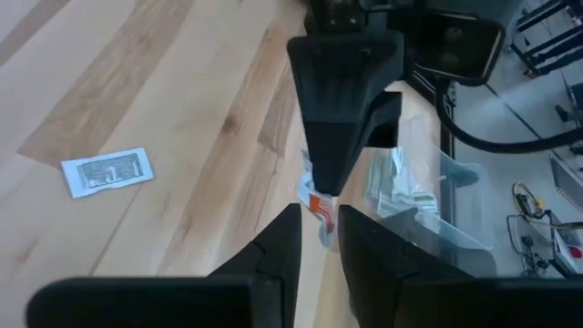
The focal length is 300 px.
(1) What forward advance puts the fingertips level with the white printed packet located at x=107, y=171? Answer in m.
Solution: 0.139
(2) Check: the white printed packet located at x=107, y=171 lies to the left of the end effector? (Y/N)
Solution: Y
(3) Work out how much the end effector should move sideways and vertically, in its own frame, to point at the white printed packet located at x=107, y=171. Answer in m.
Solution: left: 0.169, down: 0.039
